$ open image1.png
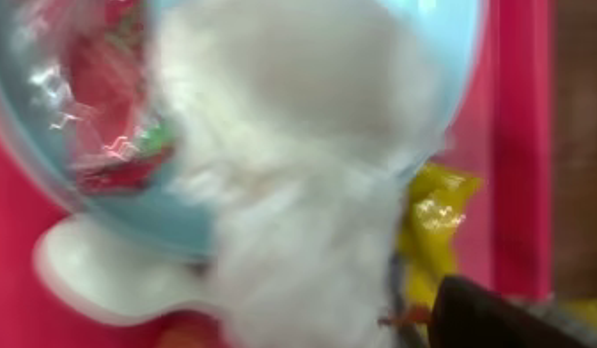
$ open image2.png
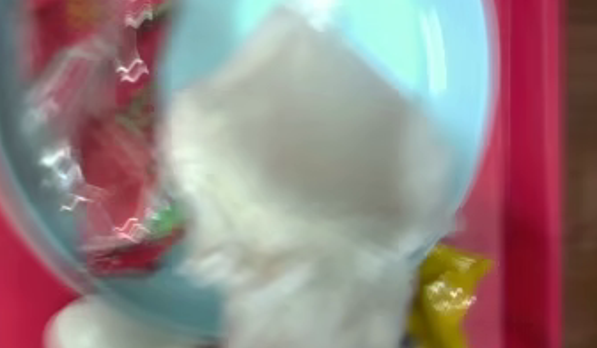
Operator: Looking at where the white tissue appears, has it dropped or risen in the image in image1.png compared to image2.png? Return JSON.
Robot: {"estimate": "risen"}
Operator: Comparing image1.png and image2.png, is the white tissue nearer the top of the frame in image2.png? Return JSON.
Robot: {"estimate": "no"}
